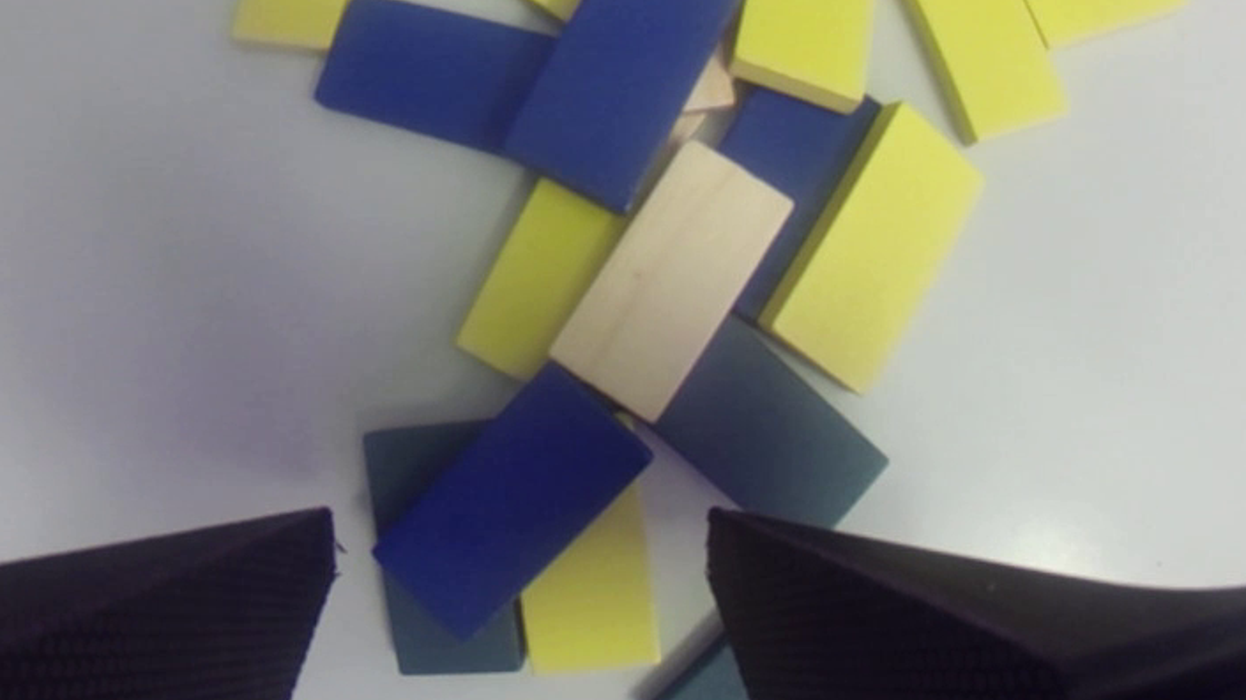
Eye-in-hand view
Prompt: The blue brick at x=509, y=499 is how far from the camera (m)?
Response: About 0.119 m.

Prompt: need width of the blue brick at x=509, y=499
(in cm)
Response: It measures about 2.1 cm.

